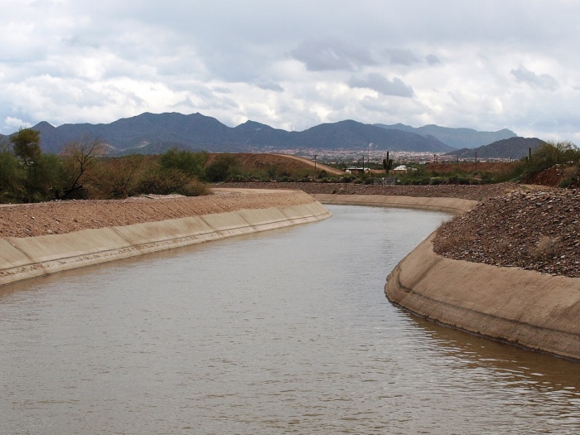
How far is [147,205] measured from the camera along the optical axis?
4730 centimetres

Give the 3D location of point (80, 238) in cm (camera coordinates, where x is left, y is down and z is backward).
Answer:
(891, 89, -3630)

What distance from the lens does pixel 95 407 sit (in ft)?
44.1

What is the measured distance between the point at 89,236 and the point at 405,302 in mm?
17954

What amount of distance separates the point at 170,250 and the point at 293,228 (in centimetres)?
1838

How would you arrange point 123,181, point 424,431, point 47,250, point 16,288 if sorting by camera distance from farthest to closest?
1. point 123,181
2. point 47,250
3. point 16,288
4. point 424,431

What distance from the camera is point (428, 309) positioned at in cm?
2236

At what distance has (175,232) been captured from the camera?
149 feet

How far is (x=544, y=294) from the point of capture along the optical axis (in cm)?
1896

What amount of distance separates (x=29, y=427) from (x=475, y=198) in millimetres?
68996

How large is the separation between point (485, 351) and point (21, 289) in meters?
15.9

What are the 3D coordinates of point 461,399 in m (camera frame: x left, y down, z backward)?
(-2.86, 3.04, -14.03)

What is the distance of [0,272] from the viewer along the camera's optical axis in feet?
94.8

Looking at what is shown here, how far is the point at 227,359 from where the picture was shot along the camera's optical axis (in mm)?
16899

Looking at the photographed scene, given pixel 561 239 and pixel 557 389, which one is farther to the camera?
pixel 561 239

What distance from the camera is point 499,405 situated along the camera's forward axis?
1370cm

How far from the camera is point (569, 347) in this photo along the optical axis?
16.8 metres

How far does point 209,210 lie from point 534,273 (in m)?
34.9

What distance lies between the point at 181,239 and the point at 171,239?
115cm

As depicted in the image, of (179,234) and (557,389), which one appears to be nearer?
(557,389)

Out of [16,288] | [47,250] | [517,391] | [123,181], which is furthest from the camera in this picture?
[123,181]

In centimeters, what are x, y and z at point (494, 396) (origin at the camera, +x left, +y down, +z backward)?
(-346, 303, -1426)

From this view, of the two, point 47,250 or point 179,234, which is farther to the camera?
point 179,234
